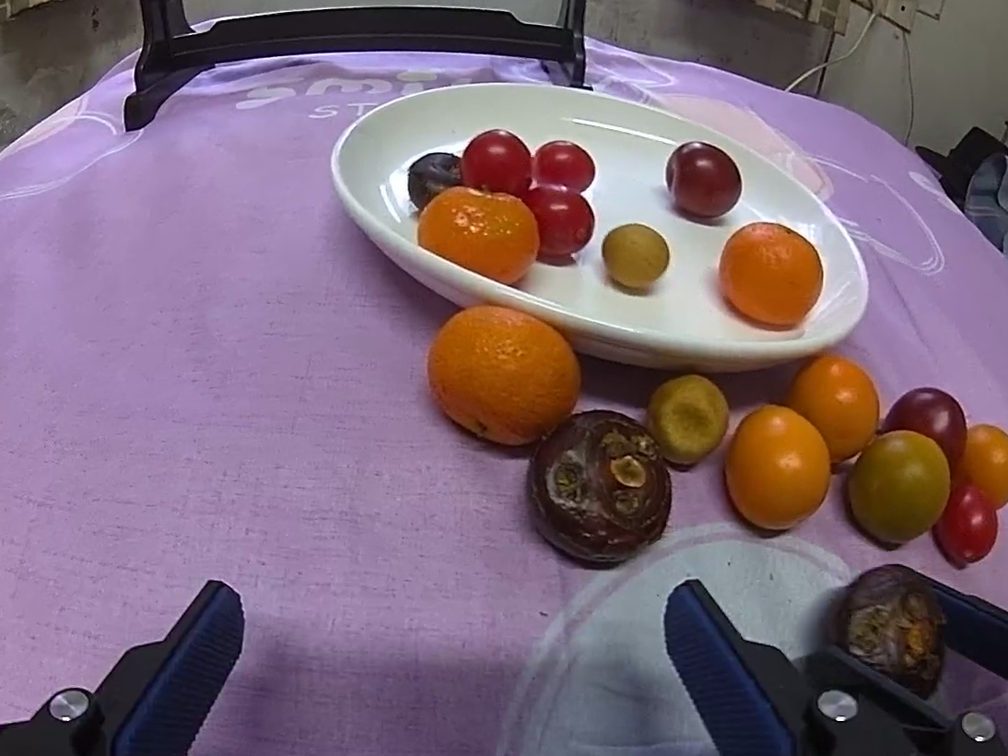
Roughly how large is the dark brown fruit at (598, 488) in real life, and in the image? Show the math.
Real size ≈ 3.8 cm
Endpoints: (558, 427), (639, 549)
Apparent size = √((639 - 558)² + (549 - 427)²) = 146 px
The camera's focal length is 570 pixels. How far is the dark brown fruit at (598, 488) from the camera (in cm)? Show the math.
Depth = focal length · real size / apparent size = 570 · 3.8 / 146 = 14.8 cm
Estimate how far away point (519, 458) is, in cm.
16.9
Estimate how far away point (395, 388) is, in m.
0.184
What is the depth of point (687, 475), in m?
0.169
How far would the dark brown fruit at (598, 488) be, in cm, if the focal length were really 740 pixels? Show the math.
Depth = focal length · real size / apparent size = 740 · 3.8 / 146 = 19.3 cm
